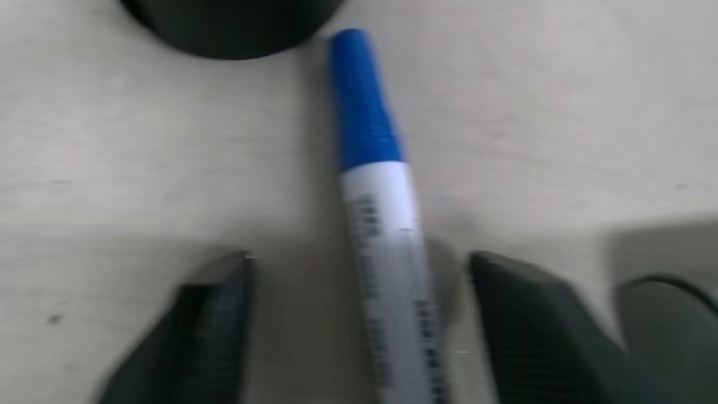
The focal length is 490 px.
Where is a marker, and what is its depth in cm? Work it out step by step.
Pixel: (388, 273)
Opposite edges: (359, 285), (431, 272)
Apparent size = sqrt((431 - 359)**2 + (285 - 272)**2) = 73 px
True size ~ 1.4 cm
Depth = focal length * true size / apparent size = 490 * 1.4 / 73 = 9.4 cm
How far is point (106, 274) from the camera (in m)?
0.101
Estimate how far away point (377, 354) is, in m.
0.093
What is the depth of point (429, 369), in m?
0.090
